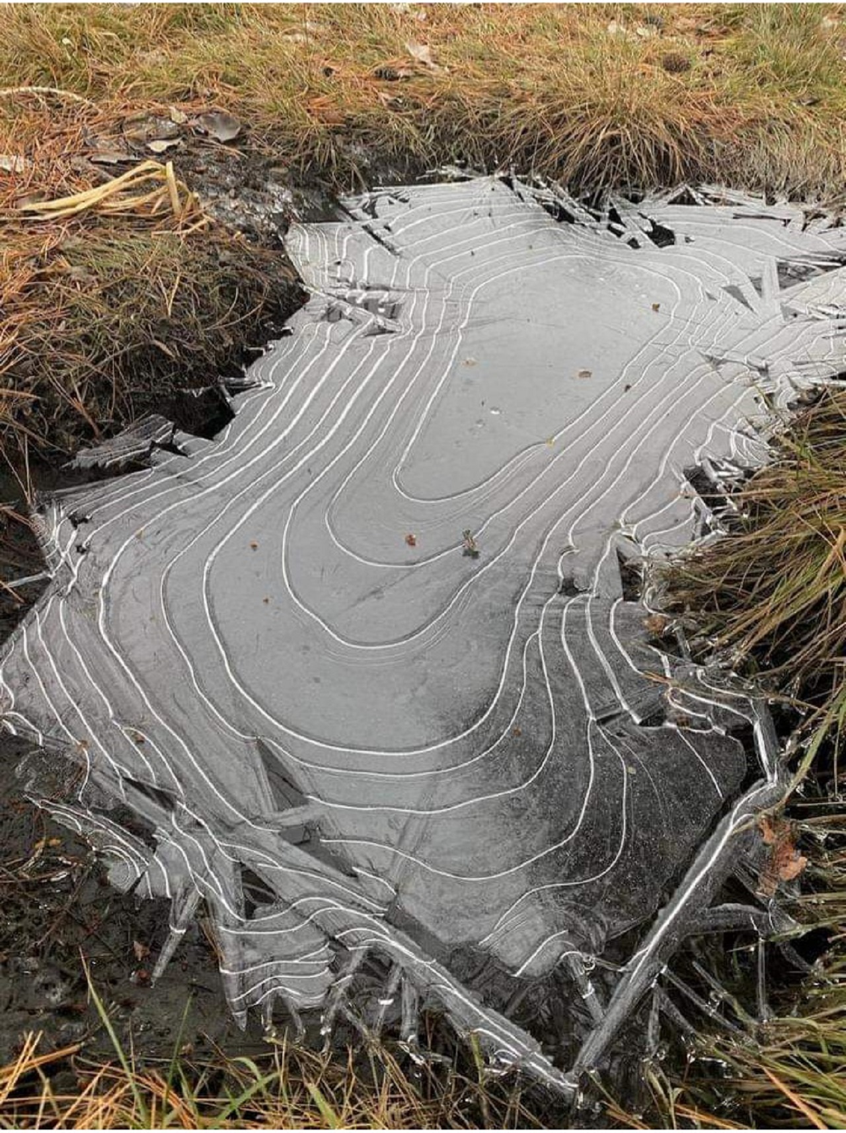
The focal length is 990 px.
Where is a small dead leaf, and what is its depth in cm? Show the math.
Location: (779, 853)
Opposite edges: (774, 894), (778, 816)
Size in the image = √((778 − 774)² + (894 − 816)²) = 78 px
Real size ≈ 5.0 cm
Depth = focal length × real size ÷ size in the image = 990 × 5.0 ÷ 78 = 63.5 cm
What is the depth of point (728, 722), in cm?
68.5
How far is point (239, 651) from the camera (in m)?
0.704
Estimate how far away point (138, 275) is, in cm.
85.1
